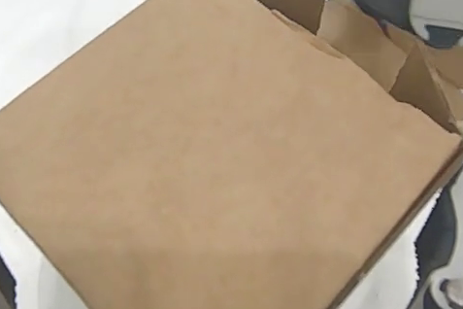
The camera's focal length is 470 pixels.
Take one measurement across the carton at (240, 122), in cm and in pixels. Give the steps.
Physical size ≈ 8.3 cm
Edge pixels: (139, 6), (370, 270)
Size in the image = √((370 - 139)² + (270 - 6)²) = 351 px
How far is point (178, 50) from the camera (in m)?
0.112
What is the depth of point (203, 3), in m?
0.120
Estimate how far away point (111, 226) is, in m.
0.092
